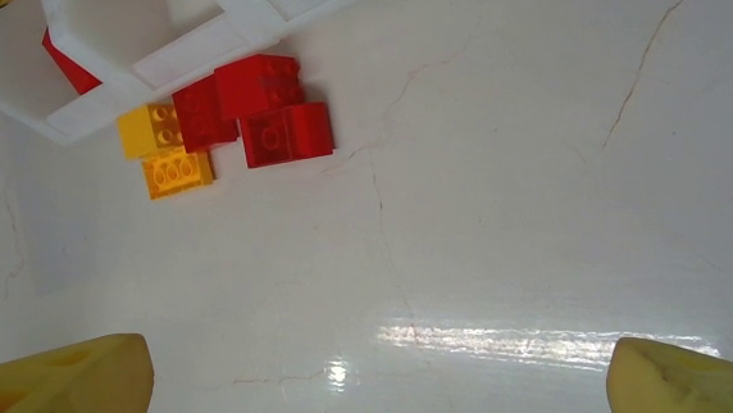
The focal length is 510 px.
the yellow plastic brick at (174, 172) distance from fingertips:
0.313 metres
